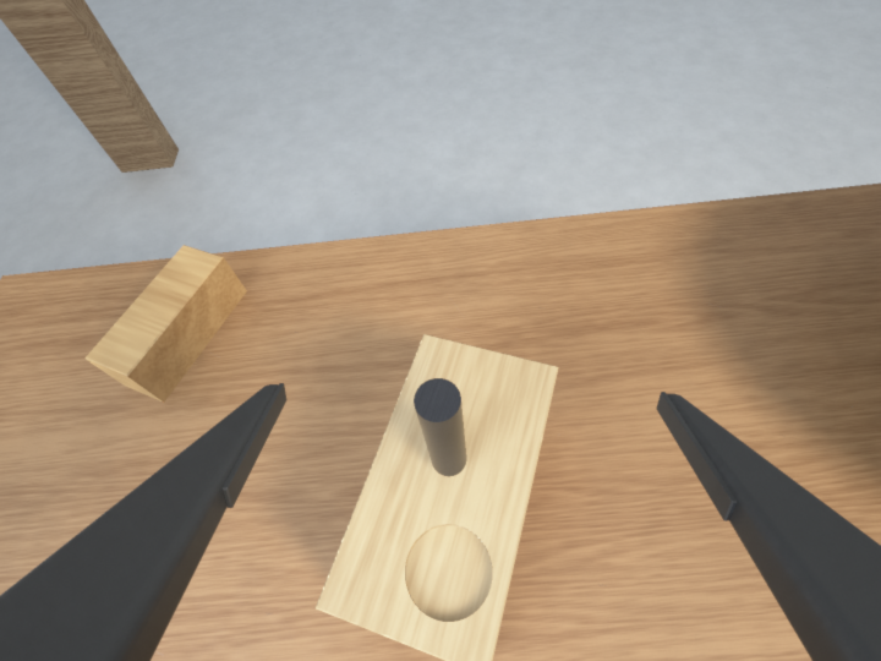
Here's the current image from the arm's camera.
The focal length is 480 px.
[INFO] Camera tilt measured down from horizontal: 58°
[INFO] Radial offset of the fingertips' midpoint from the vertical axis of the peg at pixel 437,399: 1.5 cm
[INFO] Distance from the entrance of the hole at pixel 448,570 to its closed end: 0.3 cm
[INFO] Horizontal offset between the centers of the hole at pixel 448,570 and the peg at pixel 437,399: 3.9 cm
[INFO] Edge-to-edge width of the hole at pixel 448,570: 3.0 cm
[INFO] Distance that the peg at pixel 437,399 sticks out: 5.7 cm
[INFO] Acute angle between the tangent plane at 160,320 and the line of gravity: 89°
